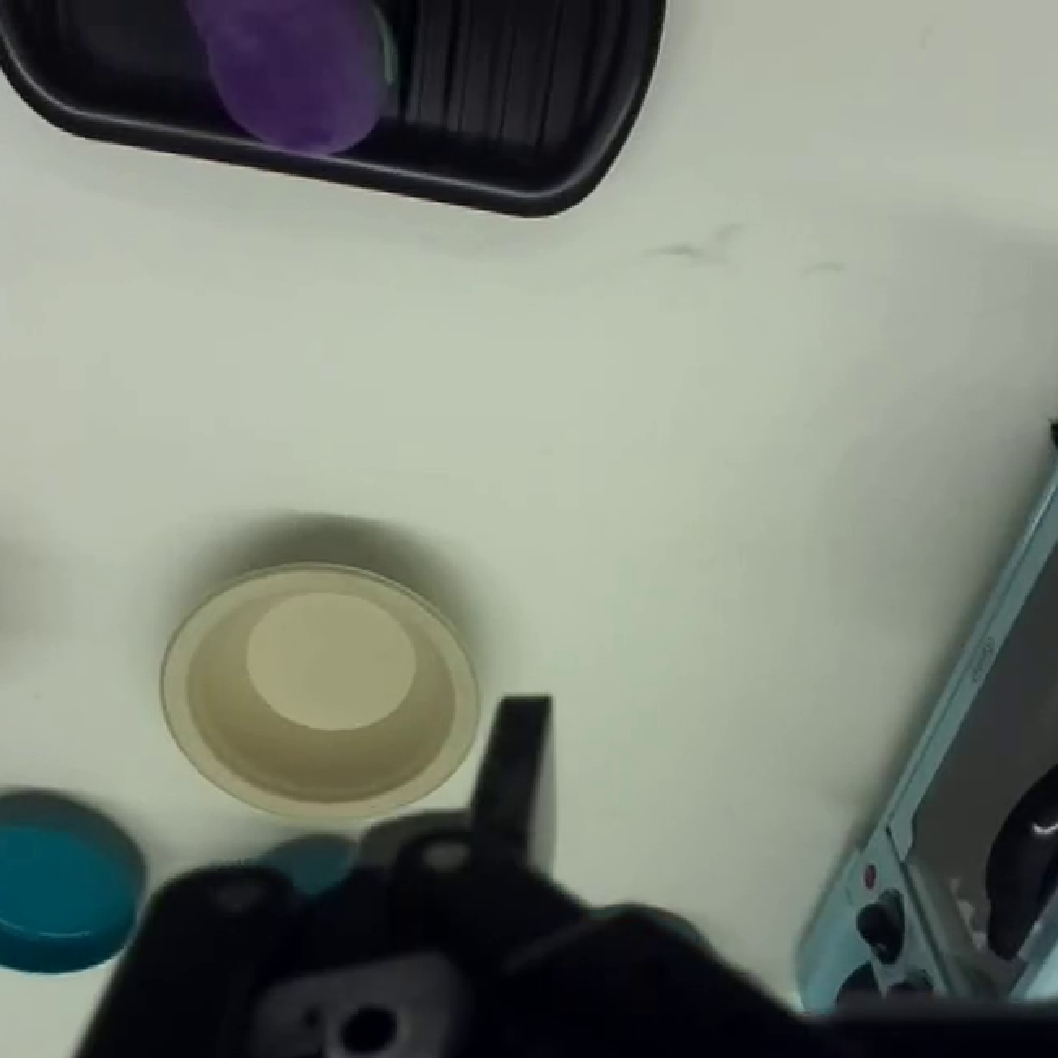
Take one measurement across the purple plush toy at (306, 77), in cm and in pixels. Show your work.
True size ~ 6.5 cm
Edge pixels: (212, 77), (385, 77)
Size in the image = 385 - 212 = 173 px
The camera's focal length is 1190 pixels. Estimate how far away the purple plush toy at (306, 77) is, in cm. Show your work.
Distance from the camera = focal length * true size / size in the image = 1190 * 6.5 / 173 = 44.7 cm
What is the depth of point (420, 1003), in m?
0.116
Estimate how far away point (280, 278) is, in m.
0.530
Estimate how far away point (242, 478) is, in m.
0.579
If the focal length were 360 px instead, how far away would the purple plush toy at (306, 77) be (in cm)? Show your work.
Distance from the camera = focal length * true size / size in the image = 360 * 6.5 / 173 = 13.5 cm
